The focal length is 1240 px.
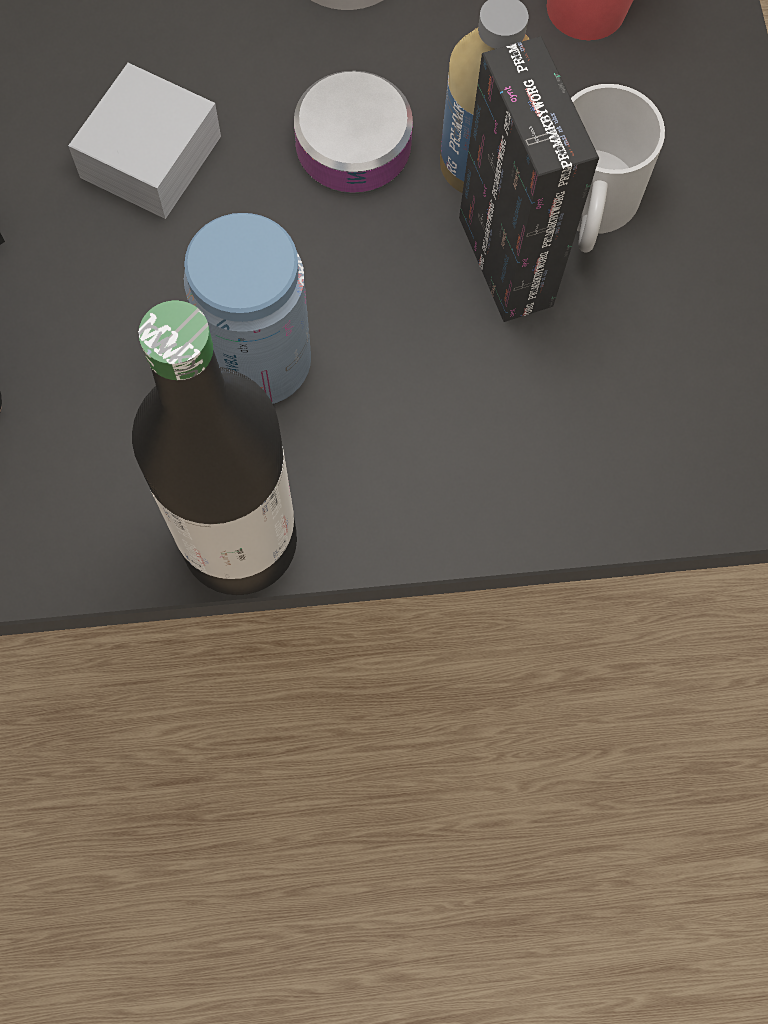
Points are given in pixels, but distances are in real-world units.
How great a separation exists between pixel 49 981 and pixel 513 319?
108.3 cm

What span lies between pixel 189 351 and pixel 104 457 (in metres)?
0.324

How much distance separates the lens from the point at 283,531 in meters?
0.743

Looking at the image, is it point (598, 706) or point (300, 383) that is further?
point (598, 706)

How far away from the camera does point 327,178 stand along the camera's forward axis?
88.7cm

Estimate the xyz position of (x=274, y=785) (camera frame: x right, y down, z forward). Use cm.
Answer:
(-14.1, 35.3, 159.6)

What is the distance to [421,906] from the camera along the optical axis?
1.553m

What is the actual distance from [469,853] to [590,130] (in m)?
0.986

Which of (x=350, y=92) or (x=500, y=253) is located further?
(x=350, y=92)

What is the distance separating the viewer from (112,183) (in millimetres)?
882

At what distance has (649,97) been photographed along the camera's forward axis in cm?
93.2

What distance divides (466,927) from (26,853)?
562 mm

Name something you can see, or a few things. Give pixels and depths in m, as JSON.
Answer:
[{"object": "bottle", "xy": [212, 457], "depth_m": 0.606}, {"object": "mug", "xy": [618, 146], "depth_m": 0.899}]

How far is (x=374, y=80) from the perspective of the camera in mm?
891

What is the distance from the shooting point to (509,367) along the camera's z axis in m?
0.859

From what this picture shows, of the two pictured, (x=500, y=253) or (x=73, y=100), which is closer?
(x=500, y=253)

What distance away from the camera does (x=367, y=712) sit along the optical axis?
1628mm

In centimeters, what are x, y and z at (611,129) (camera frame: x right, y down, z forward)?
(16.3, -27.4, 88.6)
